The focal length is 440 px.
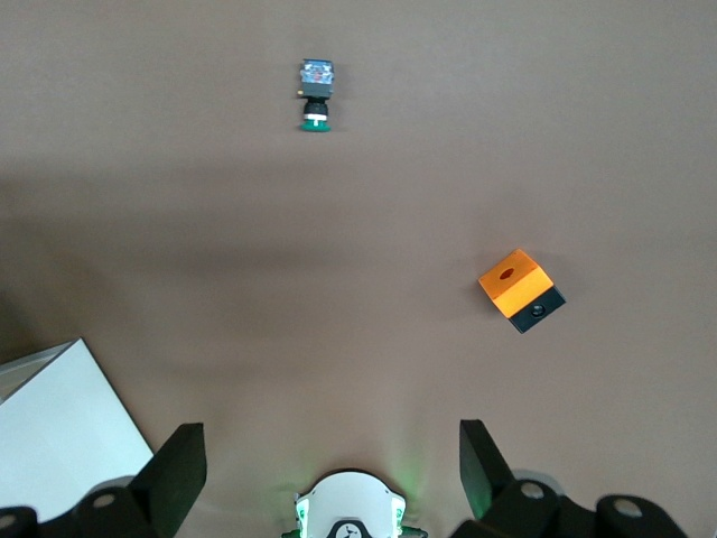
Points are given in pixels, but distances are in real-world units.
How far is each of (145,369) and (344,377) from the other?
30.7cm

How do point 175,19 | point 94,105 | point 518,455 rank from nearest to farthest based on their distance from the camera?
point 175,19 → point 94,105 → point 518,455

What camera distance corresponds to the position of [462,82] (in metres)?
0.525

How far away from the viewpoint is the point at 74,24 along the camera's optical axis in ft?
1.634

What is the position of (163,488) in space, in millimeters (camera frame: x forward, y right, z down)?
(118, -55, 60)

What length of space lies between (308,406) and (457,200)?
393 mm

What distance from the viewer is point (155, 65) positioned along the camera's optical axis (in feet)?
1.688

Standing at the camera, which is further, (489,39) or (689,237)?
(689,237)

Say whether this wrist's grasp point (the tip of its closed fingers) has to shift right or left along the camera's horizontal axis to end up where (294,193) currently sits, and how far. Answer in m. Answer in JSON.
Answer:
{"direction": "left", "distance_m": 0.077}

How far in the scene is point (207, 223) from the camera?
584 mm

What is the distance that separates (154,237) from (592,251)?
23.90 inches

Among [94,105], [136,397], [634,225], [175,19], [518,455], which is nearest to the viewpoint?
[175,19]

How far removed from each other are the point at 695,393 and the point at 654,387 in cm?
6.9

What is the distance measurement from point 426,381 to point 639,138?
44.5cm

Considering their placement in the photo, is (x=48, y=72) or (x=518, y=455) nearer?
(x=48, y=72)

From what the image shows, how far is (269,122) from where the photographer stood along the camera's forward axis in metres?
0.539

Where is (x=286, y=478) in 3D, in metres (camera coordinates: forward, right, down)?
(0.745, -0.129, 0.358)

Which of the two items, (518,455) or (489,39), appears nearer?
(489,39)

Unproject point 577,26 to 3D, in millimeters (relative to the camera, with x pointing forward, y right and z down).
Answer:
(505, 254, -287)

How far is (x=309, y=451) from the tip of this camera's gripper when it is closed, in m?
0.615

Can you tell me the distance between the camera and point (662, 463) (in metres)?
0.741

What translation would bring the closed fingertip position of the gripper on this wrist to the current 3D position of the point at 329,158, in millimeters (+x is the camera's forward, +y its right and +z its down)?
(392, -29, -203)

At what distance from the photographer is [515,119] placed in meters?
0.541

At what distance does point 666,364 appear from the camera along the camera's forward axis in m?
0.671

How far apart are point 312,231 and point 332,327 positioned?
0.149m

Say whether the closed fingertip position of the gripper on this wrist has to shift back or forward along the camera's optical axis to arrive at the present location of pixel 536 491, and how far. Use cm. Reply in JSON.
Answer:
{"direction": "back", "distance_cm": 6.2}

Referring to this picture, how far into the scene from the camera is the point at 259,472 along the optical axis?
2.424 feet
